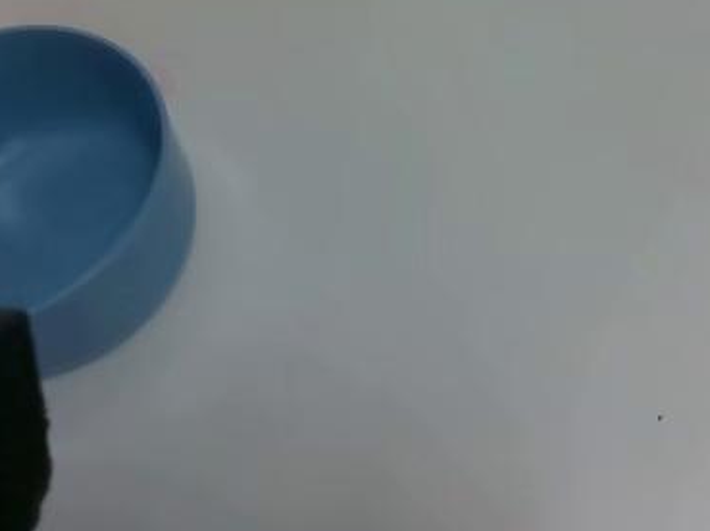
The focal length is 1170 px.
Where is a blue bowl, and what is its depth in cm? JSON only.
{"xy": [22, 187], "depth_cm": 42.7}
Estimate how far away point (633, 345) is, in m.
0.389
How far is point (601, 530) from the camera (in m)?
0.355
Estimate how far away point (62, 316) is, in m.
0.351
